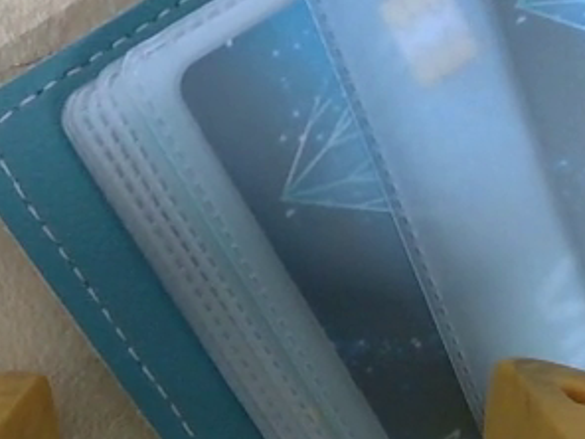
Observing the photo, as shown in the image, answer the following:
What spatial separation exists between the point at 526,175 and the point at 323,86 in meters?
0.03

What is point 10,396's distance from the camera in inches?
3.33

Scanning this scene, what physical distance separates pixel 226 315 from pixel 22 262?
26mm

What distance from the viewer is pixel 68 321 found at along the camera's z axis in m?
0.10

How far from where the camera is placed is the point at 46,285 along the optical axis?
3.76 inches

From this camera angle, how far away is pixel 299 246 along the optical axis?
0.306 ft

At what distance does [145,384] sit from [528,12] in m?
0.06

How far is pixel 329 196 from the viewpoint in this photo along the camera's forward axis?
0.302 feet

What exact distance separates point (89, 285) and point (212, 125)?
0.079ft

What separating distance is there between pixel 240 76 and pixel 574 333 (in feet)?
0.18

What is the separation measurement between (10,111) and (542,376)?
66 millimetres

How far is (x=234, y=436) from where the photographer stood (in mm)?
100

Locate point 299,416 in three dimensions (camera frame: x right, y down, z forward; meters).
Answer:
(0.001, 0.024, 0.100)

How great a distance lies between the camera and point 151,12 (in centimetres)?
8.6

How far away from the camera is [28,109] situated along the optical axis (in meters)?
0.09

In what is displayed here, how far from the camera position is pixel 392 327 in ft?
0.32

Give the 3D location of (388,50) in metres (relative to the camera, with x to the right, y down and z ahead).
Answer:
(0.011, -0.020, 0.088)

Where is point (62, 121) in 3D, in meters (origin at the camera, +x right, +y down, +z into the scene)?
(-0.026, -0.011, 0.086)
